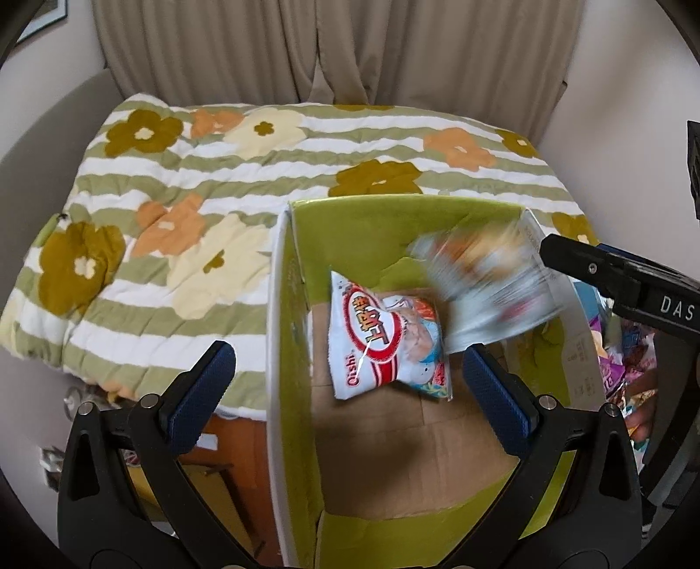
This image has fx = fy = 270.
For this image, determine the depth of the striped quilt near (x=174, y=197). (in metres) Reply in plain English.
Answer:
The distance from the camera to the striped quilt near (x=174, y=197) comes out to 0.62m.
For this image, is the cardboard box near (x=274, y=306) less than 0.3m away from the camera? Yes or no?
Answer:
yes
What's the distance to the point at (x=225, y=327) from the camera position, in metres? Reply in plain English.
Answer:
The estimated depth of the point at (x=225, y=327) from the camera is 0.46m.
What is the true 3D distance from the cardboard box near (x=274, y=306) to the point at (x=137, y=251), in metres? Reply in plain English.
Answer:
The Euclidean distance from the cardboard box near (x=274, y=306) to the point at (x=137, y=251) measures 0.59m.
